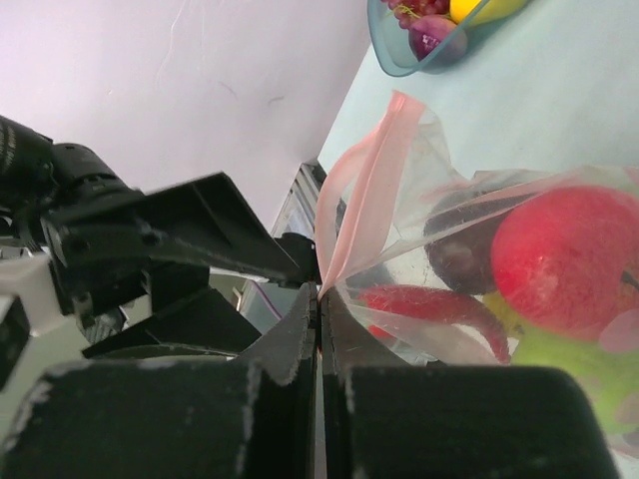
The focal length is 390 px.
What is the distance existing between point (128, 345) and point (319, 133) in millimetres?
689

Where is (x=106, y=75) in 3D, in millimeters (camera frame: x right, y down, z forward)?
(-371, -272, 660)

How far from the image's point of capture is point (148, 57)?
2.170 ft

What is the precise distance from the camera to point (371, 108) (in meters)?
0.69

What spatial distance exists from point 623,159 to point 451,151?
20.6 cm

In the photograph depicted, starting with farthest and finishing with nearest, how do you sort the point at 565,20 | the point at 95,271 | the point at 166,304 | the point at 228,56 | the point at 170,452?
the point at 228,56 → the point at 565,20 → the point at 166,304 → the point at 95,271 → the point at 170,452

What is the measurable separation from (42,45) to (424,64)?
588mm

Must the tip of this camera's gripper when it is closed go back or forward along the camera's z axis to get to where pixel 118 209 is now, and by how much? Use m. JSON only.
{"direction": "forward", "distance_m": 0.047}

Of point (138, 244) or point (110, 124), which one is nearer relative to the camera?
point (138, 244)

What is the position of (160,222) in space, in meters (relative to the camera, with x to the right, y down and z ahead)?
(-0.088, -0.007, 0.209)

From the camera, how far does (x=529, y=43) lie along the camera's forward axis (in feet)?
1.44

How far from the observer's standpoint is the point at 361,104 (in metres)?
0.73

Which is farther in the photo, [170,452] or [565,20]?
[565,20]

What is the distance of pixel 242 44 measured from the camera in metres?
0.69

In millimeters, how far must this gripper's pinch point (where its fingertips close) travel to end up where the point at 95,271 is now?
151

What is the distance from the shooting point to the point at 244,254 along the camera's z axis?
0.22 m

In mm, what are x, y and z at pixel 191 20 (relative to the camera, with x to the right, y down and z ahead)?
(-220, -358, 646)

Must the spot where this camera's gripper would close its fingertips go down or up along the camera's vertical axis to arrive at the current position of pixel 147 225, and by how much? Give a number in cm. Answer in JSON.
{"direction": "up", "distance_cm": 2.2}

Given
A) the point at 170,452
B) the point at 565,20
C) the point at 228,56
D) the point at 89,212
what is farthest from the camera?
the point at 228,56

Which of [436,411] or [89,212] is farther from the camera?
[89,212]

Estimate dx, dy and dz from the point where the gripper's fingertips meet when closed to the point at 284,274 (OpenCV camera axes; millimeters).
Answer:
(-21, 5, 68)

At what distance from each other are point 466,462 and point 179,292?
0.28 m

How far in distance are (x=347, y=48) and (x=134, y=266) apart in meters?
0.66

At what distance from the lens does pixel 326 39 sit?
0.73 m

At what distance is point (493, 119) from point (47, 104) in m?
0.71

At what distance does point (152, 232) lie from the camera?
0.20m

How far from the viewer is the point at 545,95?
1.365 feet
